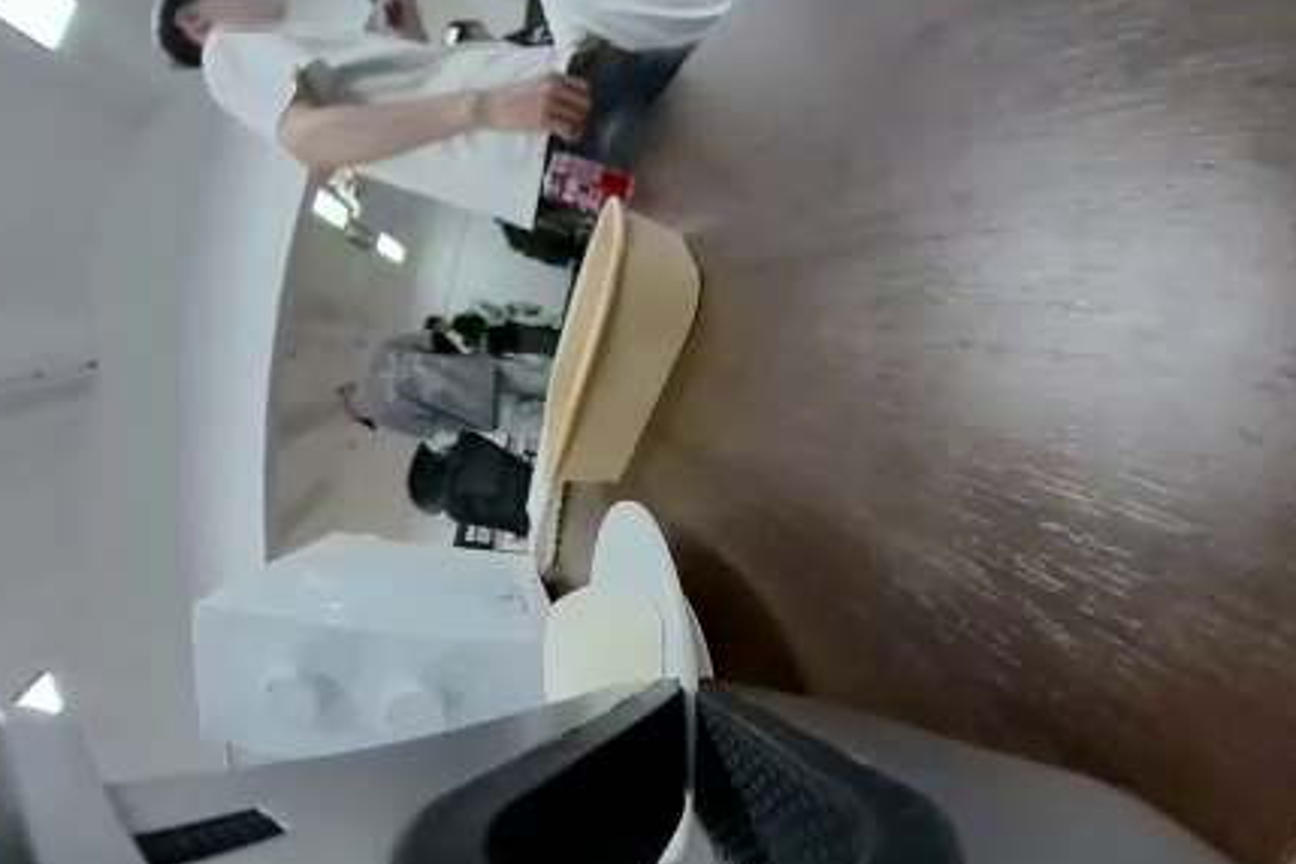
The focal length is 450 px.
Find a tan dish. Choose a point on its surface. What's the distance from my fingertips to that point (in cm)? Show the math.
Where the fingertips would meet: pixel (663, 669), depth ≈ 10.7 cm
Tan dish: pixel (638, 285), depth ≈ 20.0 cm
Forward = object depth - fingertip depth = 20.0 - 10.7 = 9.3 cm
Right of the fingertips ≈ -1.7 cm
Down from the fingertips ≈ -13.0 cm
Straight-line distance = sqrt(forward^2 + right^2 + down^2) = sqrt(9.3^2 + (-1.7)^2 + (-13.0)^2) = 16.1 cm
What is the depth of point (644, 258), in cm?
20.1
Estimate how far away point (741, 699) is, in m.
0.093
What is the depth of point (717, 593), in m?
0.160
